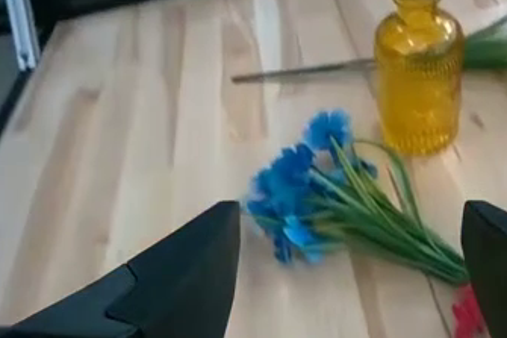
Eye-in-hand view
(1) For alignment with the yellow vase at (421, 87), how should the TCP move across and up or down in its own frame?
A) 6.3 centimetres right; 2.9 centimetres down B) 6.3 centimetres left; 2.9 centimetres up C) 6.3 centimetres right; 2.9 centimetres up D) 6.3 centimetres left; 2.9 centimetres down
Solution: A)
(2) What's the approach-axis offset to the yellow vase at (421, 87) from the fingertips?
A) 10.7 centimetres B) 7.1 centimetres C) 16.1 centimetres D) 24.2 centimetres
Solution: D)
